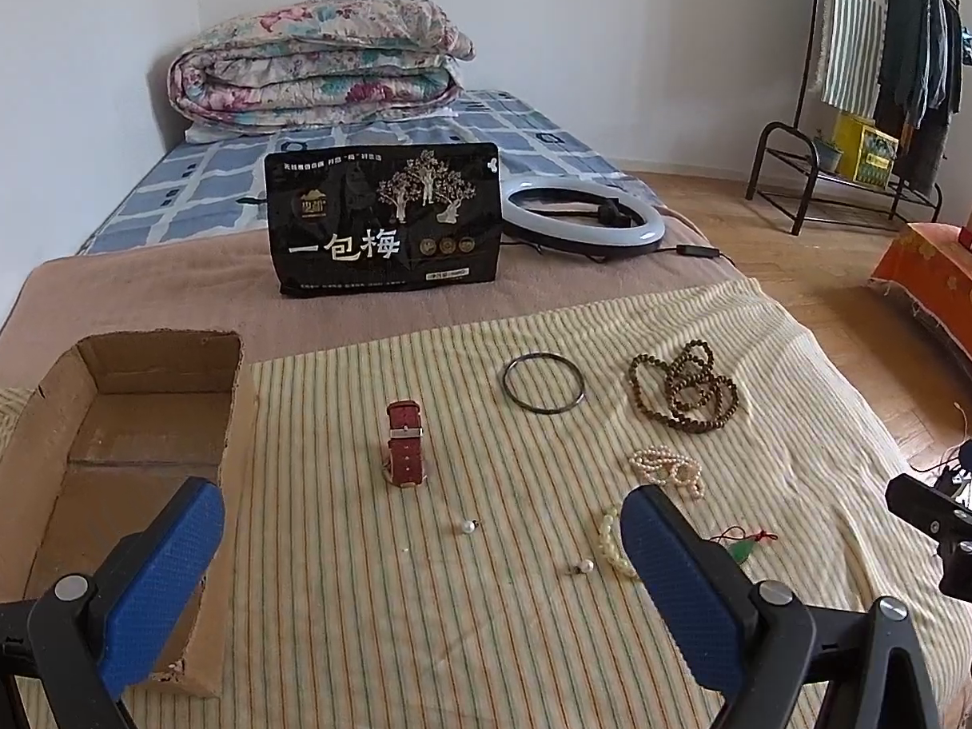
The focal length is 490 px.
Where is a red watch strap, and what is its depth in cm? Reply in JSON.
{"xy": [405, 445], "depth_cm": 29.7}
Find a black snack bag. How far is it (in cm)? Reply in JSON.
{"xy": [385, 217], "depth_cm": 48.1}
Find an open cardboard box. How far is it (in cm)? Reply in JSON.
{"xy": [125, 473], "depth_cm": 31.5}
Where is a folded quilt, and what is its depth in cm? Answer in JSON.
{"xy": [318, 61], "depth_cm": 101.3}
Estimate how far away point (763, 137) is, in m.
1.496
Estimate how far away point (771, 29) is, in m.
1.361
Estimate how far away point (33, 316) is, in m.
0.473
